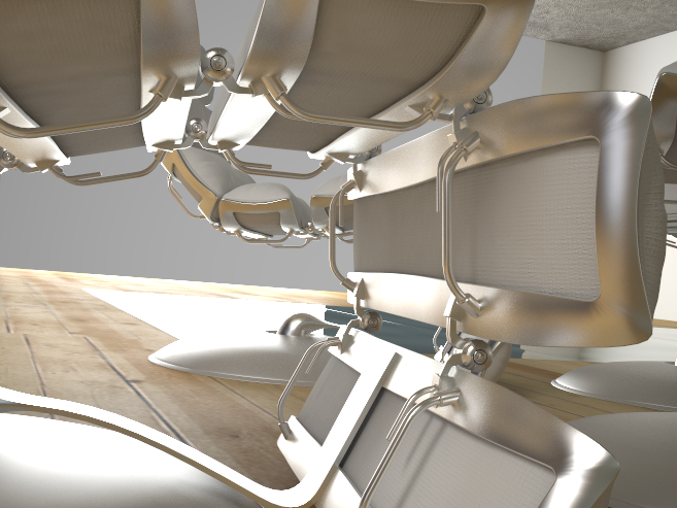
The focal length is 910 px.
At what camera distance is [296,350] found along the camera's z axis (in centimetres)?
163

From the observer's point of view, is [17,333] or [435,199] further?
[17,333]

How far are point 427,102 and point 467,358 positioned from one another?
0.16 meters

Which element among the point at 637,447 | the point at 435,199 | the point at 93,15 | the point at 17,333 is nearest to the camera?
the point at 93,15

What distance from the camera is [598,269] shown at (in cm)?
45

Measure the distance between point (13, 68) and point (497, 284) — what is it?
29 centimetres

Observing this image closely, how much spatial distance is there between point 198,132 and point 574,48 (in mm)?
8239

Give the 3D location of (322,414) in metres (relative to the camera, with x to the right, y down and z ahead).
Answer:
(-0.01, 0.14, 0.81)

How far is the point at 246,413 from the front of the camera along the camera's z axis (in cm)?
121

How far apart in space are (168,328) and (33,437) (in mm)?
1855

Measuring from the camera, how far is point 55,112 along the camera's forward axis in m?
0.58

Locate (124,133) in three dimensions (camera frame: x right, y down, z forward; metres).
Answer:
(-0.17, -0.10, 0.73)

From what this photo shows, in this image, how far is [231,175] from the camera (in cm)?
164

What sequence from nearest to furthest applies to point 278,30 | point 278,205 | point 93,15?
point 93,15
point 278,30
point 278,205

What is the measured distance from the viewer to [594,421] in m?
1.07

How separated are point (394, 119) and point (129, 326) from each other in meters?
1.97

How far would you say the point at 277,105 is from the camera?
535mm

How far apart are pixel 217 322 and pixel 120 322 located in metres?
0.40

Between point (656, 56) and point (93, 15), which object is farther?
point (656, 56)

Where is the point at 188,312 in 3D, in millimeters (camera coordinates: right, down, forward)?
(-532, 208, 3237)

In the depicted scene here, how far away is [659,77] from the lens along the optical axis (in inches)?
31.3

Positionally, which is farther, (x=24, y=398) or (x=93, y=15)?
(x=24, y=398)

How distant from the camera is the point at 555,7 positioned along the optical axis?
7362mm
